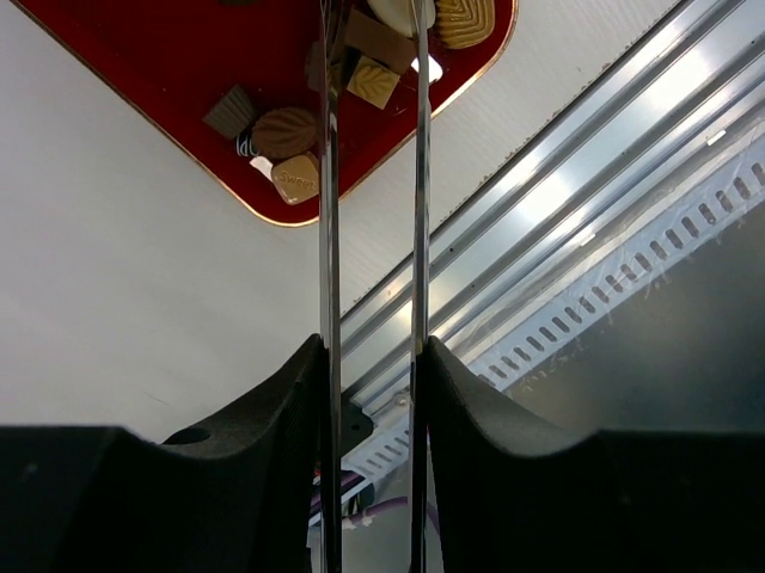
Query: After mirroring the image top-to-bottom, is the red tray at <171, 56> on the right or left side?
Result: Left.
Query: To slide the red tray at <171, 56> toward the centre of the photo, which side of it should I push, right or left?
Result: Left.
